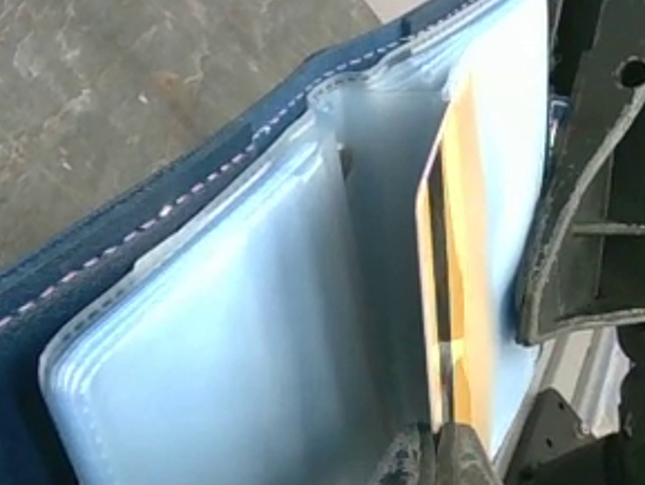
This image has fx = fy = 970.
camera-to-surface at (21, 65) distance: 45.3 cm.
straight-line distance the surface at (451, 70) to the surface at (463, 157): 1.5 cm.
range to the surface at (463, 157): 16.1 cm.
the surface at (451, 70) vs the surface at (242, 244) nearer: The surface at (242, 244).
the surface at (570, 410) depth: 61.6 cm.
est. distance the surface at (570, 410) to the surface at (242, 244): 53.4 cm.
